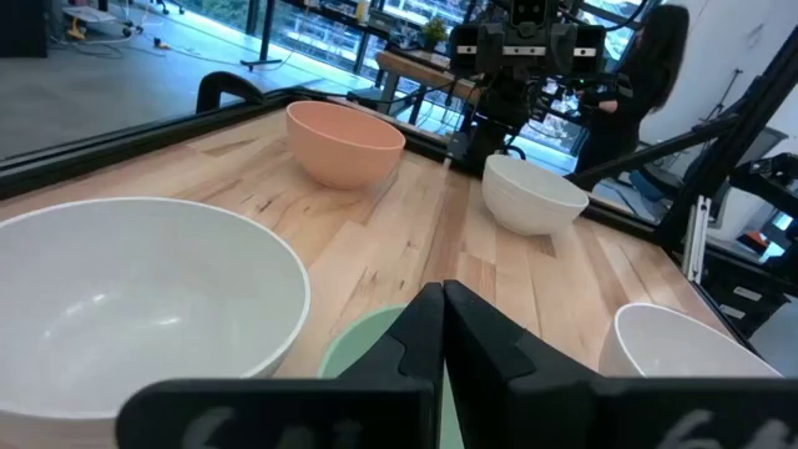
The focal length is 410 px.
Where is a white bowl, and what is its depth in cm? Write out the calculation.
Pixel: (536, 201)
Edge pixels: (483, 181), (574, 219)
Span in pixels = √((574 - 483)² + (219 - 181)²) = 99 px
Actual span ≈ 12.7 cm
Depth = focal length · actual span / span in pixels = 410 · 12.7 / 99 = 52.6 cm
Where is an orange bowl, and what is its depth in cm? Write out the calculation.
Pixel: (344, 144)
Edge pixels: (288, 134), (397, 161)
Span in pixels = √((397 - 288)² + (161 - 134)²) = 112 px
Actual span ≈ 13.0 cm
Depth = focal length · actual span / span in pixels = 410 · 13.0 / 112 = 47.6 cm
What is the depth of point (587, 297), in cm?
47.2
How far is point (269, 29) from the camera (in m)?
3.872
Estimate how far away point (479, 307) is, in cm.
8.7
